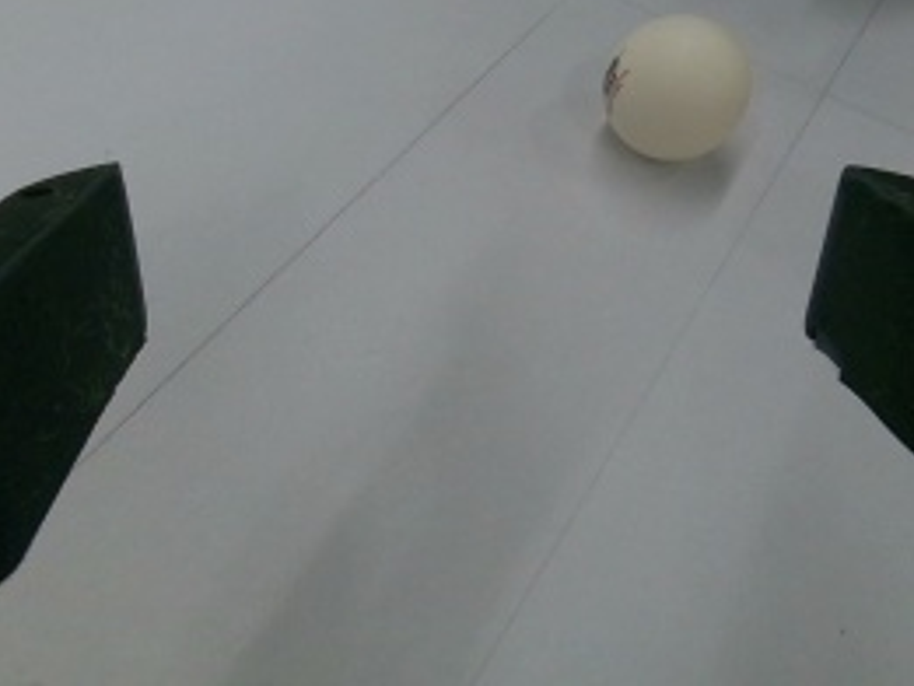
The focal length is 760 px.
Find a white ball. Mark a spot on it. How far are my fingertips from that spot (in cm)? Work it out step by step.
Where the fingertips would meet: at (459, 232), depth: about 10.8 cm
White ball: at (677, 82), depth: about 20.0 cm
Ahead = object depth - fingertip depth = 20.0 - 10.8 = 9.2 cm
Right of the fingertips: about 6.1 cm
Down from the fingertips: about -4.4 cm
Total distance = sqrt(ahead^2 + right^2 + down^2) = sqrt(9.2^2 + 6.1^2 + (-4.4)^2) = 11.9 cm
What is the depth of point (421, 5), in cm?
26.2
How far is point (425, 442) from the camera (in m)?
0.168
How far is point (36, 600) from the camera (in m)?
0.142
